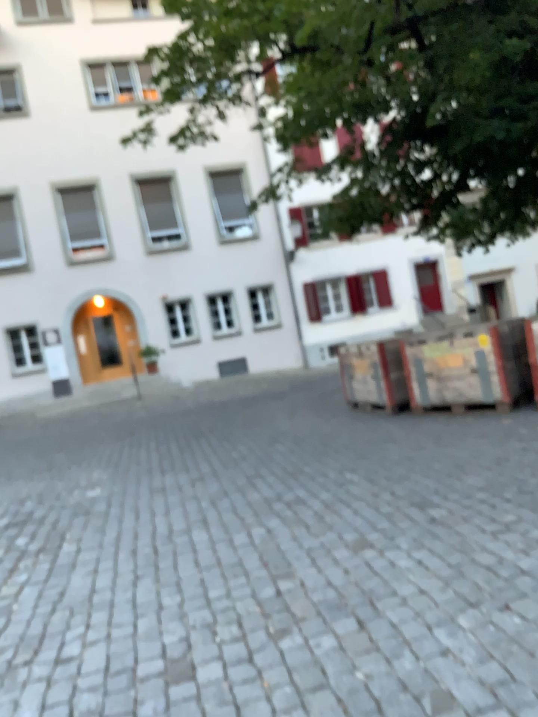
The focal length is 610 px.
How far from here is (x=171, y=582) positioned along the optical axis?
3379 mm

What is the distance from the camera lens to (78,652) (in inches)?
109

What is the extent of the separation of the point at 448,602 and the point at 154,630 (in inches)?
53.5

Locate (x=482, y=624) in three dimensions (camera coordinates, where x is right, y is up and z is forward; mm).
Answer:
(870, -1113, 2469)

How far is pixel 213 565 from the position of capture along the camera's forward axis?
3539mm

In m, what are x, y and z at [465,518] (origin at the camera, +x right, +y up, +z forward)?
(1.19, -1.01, 3.67)

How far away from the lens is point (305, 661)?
7.91 ft

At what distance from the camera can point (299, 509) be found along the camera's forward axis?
4344mm

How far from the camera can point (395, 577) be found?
3018mm

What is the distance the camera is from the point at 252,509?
4527 millimetres

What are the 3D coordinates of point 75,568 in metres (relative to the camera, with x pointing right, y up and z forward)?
(-1.22, -1.38, 3.85)

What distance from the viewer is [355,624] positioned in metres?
2.62

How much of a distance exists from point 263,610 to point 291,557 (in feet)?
2.05

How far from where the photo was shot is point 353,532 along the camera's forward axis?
3732 millimetres
